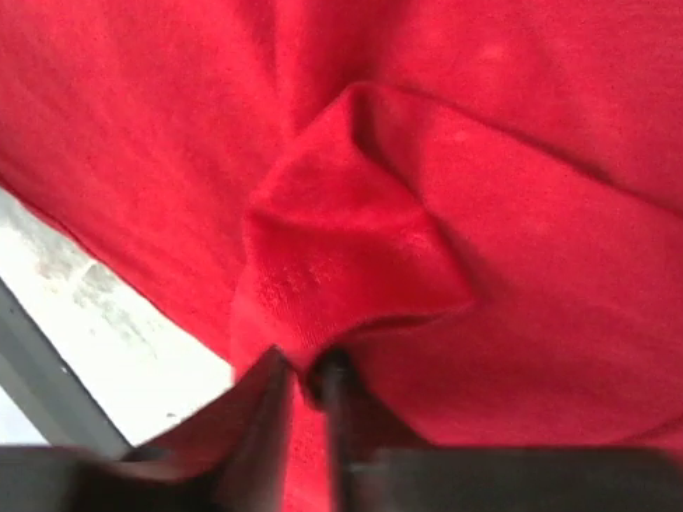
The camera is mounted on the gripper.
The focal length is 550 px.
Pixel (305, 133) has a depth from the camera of 14 cm.
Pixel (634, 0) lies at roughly 10 cm from the camera.
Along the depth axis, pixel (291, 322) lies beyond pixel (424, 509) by 10 cm.
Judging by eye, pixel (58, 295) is 29 cm from the camera.
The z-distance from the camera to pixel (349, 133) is 13 cm.
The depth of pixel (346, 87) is 13 cm.
